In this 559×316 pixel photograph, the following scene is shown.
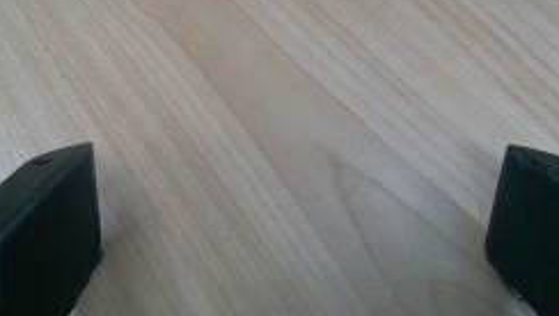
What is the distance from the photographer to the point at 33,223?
66 mm

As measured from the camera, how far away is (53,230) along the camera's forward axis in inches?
2.82

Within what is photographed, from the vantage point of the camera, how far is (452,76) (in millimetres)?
124

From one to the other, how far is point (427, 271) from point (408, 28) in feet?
0.207

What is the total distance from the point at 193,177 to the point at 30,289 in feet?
0.152

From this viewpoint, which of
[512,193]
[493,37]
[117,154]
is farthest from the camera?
[493,37]

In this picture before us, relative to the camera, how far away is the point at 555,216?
0.077 metres

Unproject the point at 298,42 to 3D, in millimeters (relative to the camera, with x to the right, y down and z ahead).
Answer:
(5, -29, 126)

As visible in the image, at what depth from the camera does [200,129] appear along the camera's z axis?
113mm

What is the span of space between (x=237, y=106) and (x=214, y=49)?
0.060ft

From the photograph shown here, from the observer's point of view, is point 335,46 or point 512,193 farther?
point 335,46

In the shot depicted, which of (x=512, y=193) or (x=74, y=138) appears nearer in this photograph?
(x=512, y=193)

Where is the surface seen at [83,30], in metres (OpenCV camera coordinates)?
(-0.051, -0.033, 0.125)

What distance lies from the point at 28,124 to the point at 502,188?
0.100m

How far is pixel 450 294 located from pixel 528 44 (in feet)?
0.228

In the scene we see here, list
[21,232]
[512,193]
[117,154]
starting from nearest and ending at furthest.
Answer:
[21,232] → [512,193] → [117,154]

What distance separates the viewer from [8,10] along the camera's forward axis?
126mm

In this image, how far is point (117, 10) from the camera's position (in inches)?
5.05

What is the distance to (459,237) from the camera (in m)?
0.105

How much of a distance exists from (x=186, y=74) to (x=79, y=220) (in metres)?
0.052

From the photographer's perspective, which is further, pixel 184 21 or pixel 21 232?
pixel 184 21

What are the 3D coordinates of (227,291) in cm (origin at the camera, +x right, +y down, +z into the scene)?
(-1.0, 2.6, 9.7)

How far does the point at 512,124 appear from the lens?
0.388ft
